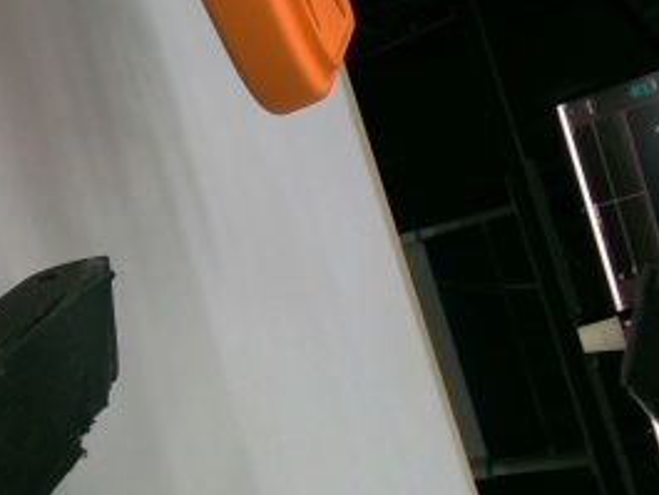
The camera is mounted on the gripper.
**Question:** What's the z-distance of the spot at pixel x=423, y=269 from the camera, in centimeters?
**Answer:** 162.9 cm

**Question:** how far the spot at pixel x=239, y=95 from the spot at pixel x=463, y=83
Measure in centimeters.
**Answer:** 131.3 cm

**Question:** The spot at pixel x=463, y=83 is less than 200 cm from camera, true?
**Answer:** Yes

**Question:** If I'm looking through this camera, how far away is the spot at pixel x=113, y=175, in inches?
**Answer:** 6.8 in

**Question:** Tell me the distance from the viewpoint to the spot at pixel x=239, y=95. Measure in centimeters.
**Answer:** 26.5 cm

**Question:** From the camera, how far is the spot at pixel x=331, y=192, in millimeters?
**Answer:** 341 mm

